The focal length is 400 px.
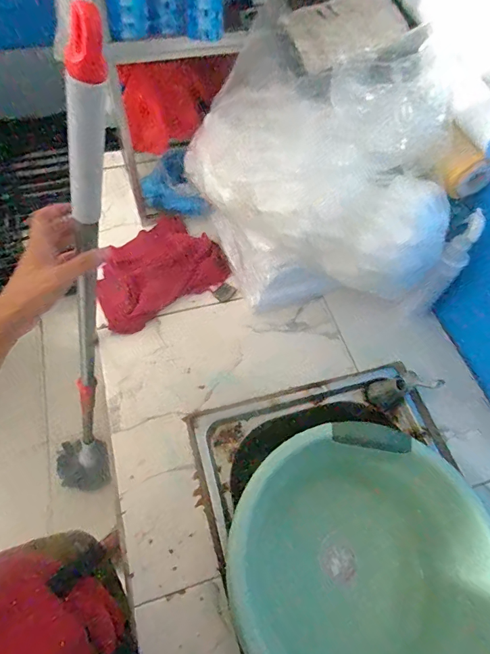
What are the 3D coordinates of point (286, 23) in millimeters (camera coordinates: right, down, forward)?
(52, -377, 496)

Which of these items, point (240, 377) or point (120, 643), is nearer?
point (120, 643)

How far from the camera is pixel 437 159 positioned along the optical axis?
1.714 ft

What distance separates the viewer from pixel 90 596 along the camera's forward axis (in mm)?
501

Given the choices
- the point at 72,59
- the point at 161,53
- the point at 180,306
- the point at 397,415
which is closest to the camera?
the point at 72,59

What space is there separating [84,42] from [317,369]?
523 mm

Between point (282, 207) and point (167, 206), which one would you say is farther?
point (167, 206)

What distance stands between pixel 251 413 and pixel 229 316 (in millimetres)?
181

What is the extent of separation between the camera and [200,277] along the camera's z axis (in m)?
0.733

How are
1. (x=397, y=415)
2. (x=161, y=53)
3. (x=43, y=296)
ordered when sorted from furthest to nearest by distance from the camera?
(x=397, y=415)
(x=161, y=53)
(x=43, y=296)

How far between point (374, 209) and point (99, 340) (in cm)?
47.8

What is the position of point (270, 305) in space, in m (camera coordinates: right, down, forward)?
(0.044, -0.038, 0.710)

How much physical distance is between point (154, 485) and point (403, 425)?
15.72 inches

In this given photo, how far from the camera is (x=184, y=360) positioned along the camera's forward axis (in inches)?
26.23

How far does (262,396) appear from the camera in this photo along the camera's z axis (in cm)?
63.7

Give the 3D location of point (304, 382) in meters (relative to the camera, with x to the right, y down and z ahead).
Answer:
(0.098, 0.092, 0.652)

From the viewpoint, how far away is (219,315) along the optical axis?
0.711 metres

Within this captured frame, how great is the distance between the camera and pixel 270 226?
1.795ft

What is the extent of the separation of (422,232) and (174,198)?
1.535 ft

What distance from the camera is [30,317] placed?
40.9 cm

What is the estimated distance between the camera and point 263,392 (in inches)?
25.17

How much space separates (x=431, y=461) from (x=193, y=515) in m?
0.348

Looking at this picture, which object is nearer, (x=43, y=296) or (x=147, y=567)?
(x=43, y=296)
